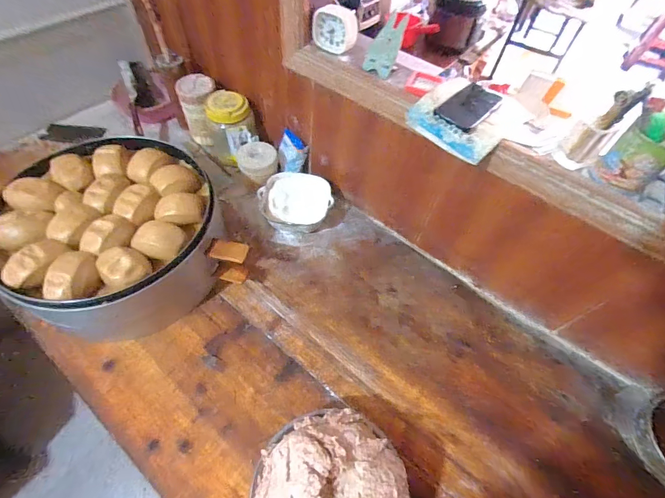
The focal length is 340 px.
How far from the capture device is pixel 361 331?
0.817 m

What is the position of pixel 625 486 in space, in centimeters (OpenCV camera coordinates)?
(56.2, 45.5, 65.5)

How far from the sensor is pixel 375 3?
1.637 m

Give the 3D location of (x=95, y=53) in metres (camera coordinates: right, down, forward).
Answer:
(-0.737, -0.609, 1.063)

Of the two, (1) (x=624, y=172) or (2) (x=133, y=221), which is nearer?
(1) (x=624, y=172)

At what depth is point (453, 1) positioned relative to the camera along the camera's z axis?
162.7cm

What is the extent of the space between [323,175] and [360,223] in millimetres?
180

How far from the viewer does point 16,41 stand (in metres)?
0.929

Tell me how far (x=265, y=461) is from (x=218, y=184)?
29.93 inches

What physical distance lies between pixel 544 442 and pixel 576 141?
0.591 metres

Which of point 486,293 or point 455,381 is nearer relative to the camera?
point 455,381

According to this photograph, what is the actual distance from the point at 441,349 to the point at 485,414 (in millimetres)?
153

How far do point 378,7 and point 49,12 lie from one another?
1337 millimetres

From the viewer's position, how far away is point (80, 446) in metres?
1.135

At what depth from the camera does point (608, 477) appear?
664 mm

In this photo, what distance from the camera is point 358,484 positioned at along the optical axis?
1.694ft

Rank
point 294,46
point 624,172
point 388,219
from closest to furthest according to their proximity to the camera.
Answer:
point 624,172 → point 294,46 → point 388,219

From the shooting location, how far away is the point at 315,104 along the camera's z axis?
2.863 ft

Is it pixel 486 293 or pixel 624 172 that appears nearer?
pixel 624 172

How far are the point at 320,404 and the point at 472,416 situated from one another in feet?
1.044

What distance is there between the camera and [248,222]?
97.1 cm

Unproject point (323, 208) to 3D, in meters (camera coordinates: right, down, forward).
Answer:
(-0.025, -0.110, 0.919)

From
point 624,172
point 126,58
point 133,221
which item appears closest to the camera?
point 624,172
